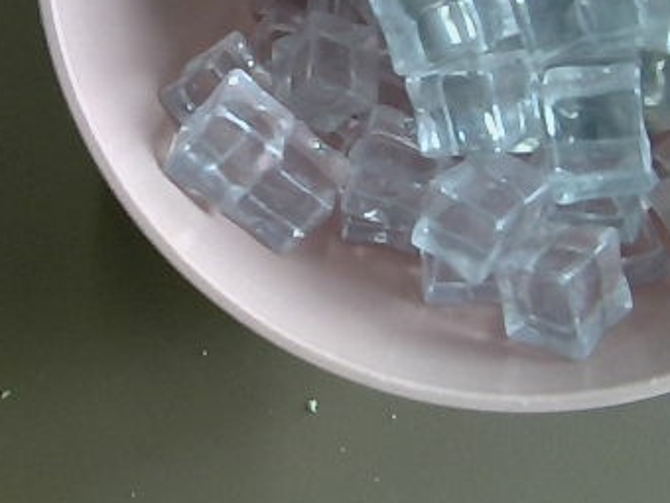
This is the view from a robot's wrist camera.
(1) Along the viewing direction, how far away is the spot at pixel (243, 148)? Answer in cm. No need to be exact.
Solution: 22 centimeters.
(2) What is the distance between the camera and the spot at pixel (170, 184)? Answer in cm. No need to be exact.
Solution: 22 centimeters.
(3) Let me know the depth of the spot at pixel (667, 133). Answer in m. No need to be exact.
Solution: 0.23 meters.
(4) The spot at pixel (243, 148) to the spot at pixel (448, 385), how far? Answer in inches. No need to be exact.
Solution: 3 inches.
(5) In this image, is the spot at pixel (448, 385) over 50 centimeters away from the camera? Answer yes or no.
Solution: No.
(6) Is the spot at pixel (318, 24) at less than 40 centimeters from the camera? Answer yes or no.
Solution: Yes.
